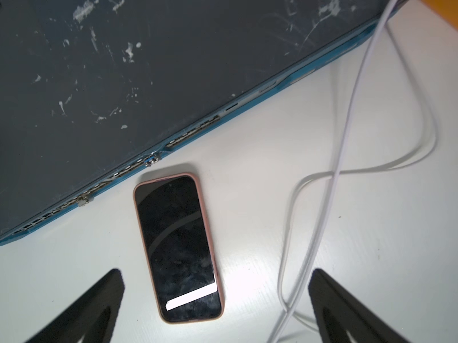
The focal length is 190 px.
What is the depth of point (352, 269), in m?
0.19
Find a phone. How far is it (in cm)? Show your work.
Location: (176, 236)
Edges: (163, 177), (195, 320)
Size in the image = sqrt((195 - 163)^2 + (320 - 177)^2) = 147 px
True size: about 15.0 cm
Depth = focal length * true size / size in the image = 190 * 15.0 / 147 = 19.4 cm
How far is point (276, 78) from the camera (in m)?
0.16
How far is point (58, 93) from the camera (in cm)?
18.1
